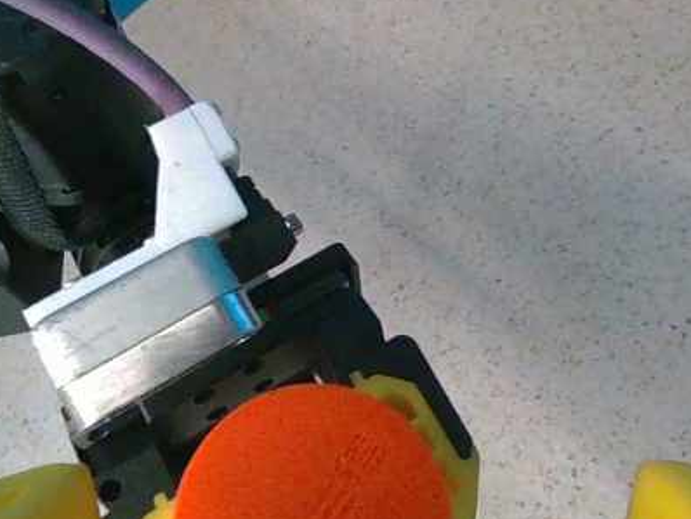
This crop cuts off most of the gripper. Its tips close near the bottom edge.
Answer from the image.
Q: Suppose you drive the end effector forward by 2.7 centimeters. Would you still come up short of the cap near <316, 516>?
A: No
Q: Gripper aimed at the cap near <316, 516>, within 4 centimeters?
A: Yes
